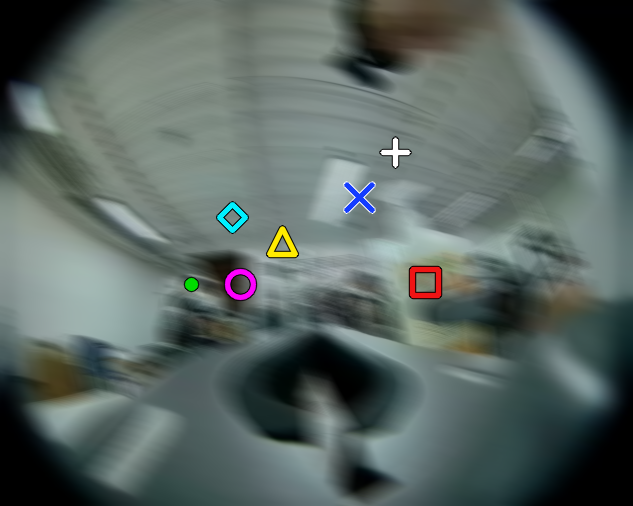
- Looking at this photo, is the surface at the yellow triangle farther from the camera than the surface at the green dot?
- Yes
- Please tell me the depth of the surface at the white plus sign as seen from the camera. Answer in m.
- 1.5 m
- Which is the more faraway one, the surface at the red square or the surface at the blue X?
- The surface at the blue X
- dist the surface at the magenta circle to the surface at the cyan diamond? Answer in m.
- 2.2 m
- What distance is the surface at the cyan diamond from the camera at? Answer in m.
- 2.3 m
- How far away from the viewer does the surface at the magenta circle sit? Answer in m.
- 3.9 m
